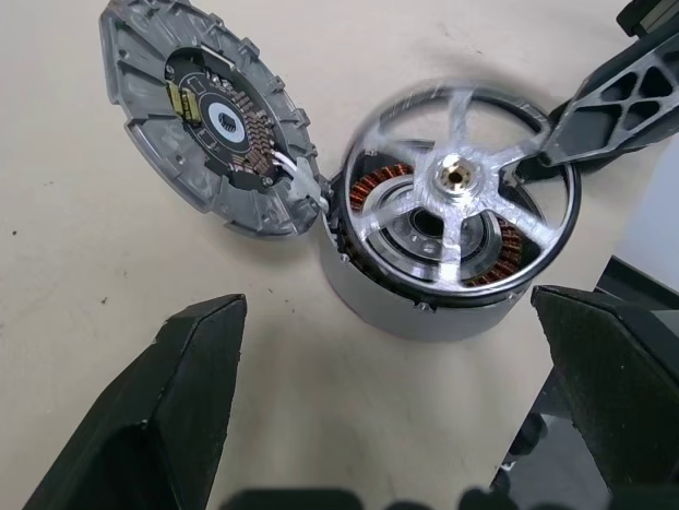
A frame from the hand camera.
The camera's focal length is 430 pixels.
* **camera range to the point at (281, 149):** 6.4 inches
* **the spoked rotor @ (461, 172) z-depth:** 6.4 inches
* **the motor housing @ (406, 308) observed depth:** 5.9 inches
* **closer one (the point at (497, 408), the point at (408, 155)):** the point at (497, 408)
